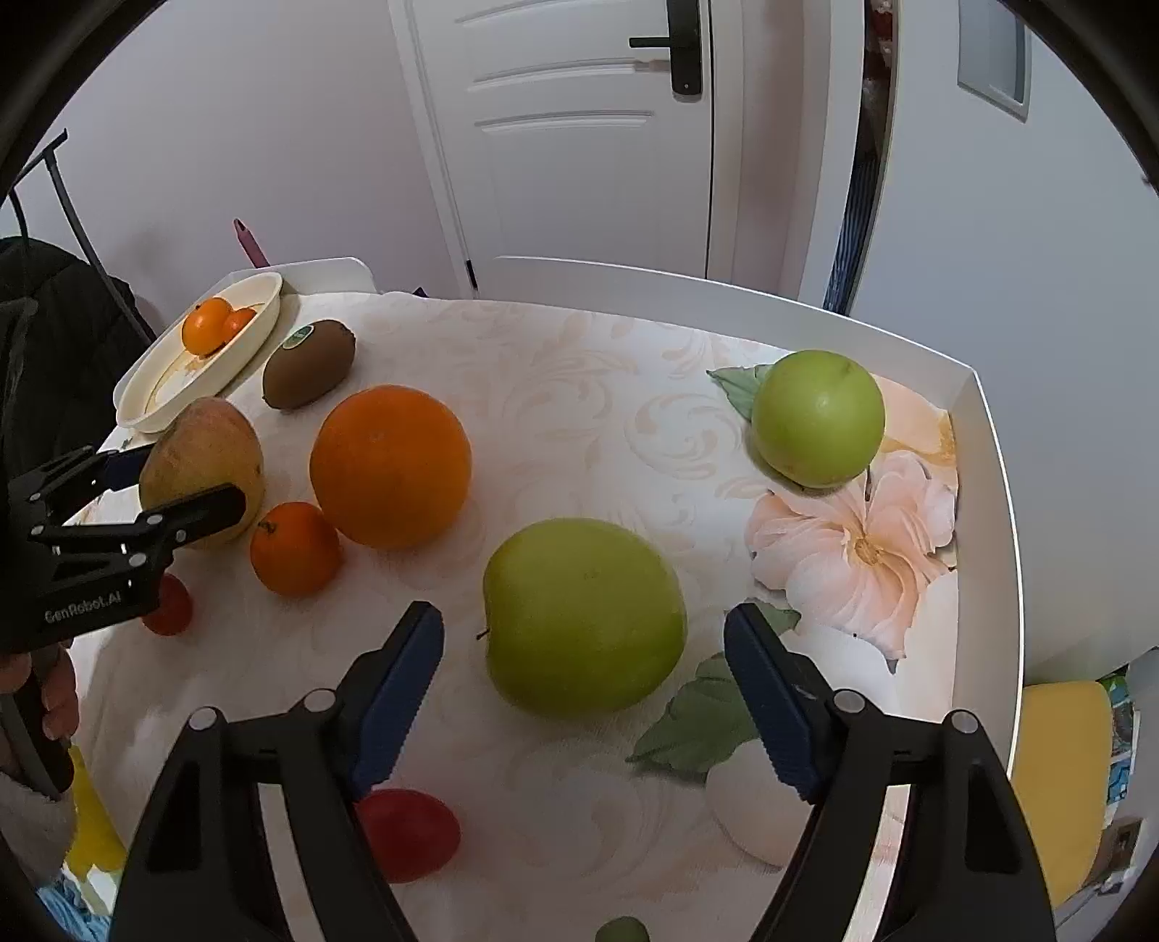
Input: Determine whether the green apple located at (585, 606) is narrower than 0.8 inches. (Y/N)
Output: N
